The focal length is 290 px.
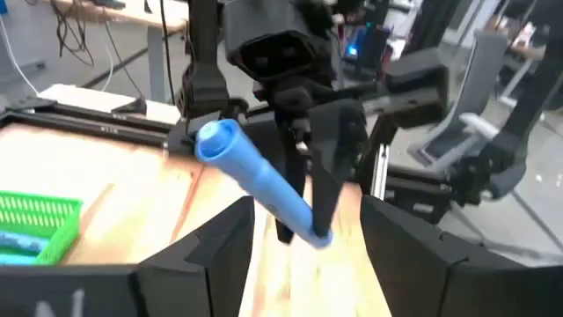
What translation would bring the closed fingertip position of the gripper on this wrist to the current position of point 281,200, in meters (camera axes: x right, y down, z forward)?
(-0.011, 0.000, 0.027)

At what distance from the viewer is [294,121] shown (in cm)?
20.8

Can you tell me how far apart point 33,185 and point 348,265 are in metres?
0.52

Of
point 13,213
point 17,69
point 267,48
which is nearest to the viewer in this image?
point 267,48

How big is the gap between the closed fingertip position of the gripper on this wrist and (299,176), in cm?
9.4

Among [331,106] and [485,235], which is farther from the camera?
[485,235]

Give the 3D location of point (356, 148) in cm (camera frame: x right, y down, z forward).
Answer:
(4.9, -0.9, 19.3)

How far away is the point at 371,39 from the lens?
365.2 centimetres

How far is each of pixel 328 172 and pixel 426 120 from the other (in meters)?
0.08

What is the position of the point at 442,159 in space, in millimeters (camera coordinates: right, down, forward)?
(827, -7, 1470)

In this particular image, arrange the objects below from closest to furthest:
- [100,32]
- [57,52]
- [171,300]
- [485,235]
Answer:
[171,300] < [485,235] < [57,52] < [100,32]

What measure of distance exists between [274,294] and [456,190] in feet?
1.61

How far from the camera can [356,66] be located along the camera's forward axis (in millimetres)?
3787

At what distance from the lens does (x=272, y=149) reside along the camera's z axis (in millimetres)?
191

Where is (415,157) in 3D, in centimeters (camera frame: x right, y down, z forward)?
(77.3, -2.4, 166.2)

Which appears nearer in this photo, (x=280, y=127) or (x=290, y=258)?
(x=280, y=127)

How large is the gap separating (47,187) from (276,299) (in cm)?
40.4

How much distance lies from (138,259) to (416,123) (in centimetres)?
38.5

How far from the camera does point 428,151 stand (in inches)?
63.96

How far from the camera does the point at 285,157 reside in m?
0.19

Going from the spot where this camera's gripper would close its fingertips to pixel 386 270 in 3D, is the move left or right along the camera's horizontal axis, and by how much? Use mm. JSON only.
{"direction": "right", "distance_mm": 21}

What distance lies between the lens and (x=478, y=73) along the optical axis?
57.17 inches

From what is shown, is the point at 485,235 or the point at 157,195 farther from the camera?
the point at 485,235

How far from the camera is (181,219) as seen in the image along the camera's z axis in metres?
0.46

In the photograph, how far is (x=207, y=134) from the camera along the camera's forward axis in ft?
0.35

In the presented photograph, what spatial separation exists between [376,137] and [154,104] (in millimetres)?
541

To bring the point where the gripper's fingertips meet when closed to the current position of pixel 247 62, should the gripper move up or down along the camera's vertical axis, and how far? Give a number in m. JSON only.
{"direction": "up", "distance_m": 0.080}
